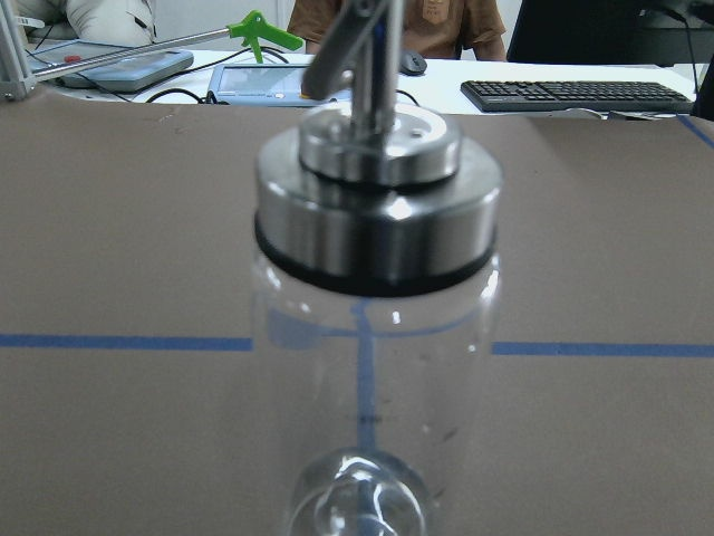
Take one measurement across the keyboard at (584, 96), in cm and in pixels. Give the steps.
True size ≈ 43.8 cm
Edges: (466, 95), (686, 97)
Size in pixels = √((686 − 466)² + (97 − 95)²) = 220 px
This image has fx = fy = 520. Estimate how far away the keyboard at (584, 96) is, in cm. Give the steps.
Distance from the camera = focal length × true size ÷ size in pixels = 520 × 43.8 ÷ 220 = 103.5 cm
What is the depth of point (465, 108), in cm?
95.4
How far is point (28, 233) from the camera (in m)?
0.37
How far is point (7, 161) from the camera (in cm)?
46.7
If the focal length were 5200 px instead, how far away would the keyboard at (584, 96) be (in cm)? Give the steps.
Distance from the camera = focal length × true size ÷ size in pixels = 5200 × 43.8 ÷ 220 = 1035.3 cm
